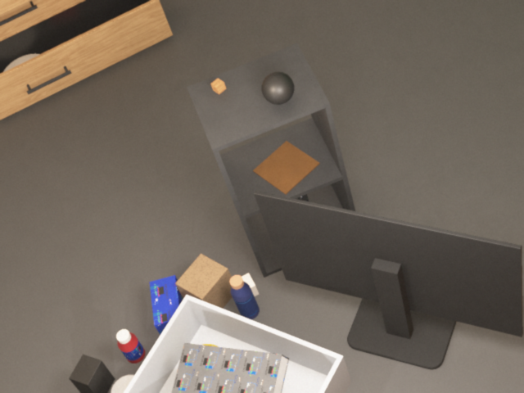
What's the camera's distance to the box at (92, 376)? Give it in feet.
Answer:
Close to 7.1 feet.
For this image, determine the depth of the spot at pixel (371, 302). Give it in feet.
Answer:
About 7.3 feet from the camera.
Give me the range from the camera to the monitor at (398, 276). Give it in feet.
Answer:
About 6.4 feet.
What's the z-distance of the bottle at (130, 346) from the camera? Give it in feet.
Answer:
Somewhere near 7.2 feet.
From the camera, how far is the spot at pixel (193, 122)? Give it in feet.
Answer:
Around 8.8 feet.
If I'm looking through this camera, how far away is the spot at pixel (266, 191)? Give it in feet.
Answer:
It's roughly 7.1 feet from the lens.
